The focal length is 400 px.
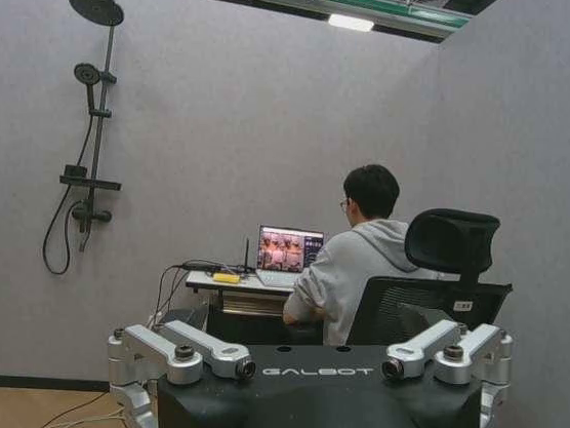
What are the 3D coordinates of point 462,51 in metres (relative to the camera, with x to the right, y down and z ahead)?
(0.927, -0.845, 2.094)

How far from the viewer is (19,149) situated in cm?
204.7

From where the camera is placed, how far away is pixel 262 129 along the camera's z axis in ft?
7.295

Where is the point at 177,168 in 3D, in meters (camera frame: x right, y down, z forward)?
(-0.574, -0.242, 2.162)

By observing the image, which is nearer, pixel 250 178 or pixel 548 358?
pixel 548 358

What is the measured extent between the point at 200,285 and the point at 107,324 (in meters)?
0.788

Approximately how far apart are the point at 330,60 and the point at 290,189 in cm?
76.3

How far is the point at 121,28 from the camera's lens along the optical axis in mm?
2105

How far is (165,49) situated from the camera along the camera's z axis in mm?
2140

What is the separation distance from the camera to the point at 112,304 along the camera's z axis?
2.127 metres

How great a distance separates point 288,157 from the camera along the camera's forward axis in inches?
88.48

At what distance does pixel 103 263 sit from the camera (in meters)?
2.117

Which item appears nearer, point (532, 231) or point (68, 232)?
point (532, 231)

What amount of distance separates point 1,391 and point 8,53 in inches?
67.34

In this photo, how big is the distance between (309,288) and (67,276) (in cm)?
147.6

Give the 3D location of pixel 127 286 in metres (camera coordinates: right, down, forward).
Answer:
(-0.839, 0.389, 2.136)

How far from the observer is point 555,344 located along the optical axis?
1.331 m

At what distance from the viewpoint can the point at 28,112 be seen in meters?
2.050

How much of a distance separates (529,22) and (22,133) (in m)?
2.404

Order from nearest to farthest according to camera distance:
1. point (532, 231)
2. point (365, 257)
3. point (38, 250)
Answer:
1. point (365, 257)
2. point (532, 231)
3. point (38, 250)

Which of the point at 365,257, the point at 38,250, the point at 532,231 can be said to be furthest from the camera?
the point at 38,250

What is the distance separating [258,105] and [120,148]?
2.532ft

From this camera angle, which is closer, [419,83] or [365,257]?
[365,257]
